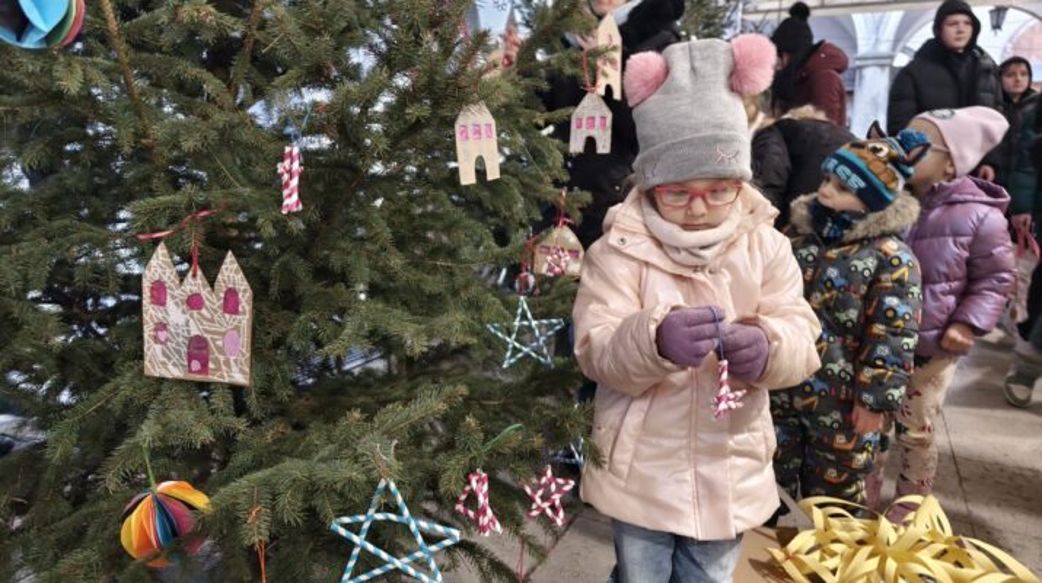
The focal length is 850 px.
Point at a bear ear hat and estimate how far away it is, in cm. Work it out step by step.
Pixel: (741, 76)
Endpoints: (623, 80), (777, 57)
Size in pixels = sqrt((777 - 623)**2 + (80 - 57)**2) = 156 px
Actual size ~ 24.5 cm
Depth = focal length * actual size / size in pixels = 850 * 24.5 / 156 = 133.5 cm
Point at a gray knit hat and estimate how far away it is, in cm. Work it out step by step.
Pixel: (695, 108)
Endpoints: (641, 188), (743, 35)
Size in pixels = sqrt((743 - 641)**2 + (188 - 35)**2) = 184 px
Actual size ~ 29.1 cm
Depth = focal length * actual size / size in pixels = 850 * 29.1 / 184 = 134.4 cm
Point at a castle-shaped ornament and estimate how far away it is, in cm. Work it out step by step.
Pixel: (197, 322)
Endpoints: (155, 252), (233, 384)
Size in pixels = sqrt((233 - 155)**2 + (384 - 252)**2) = 153 px
Actual size ~ 22.4 cm
Depth = focal length * actual size / size in pixels = 850 * 22.4 / 153 = 124.4 cm
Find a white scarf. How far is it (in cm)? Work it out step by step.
Pixel: (688, 239)
Endpoints: (647, 229), (726, 241)
Size in pixels = sqrt((726 - 647)**2 + (241 - 229)**2) = 80 px
Actual size ~ 12.7 cm
Depth = focal length * actual size / size in pixels = 850 * 12.7 / 80 = 134.9 cm
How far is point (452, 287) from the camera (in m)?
1.50
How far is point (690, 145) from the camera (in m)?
1.31
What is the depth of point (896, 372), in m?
1.76
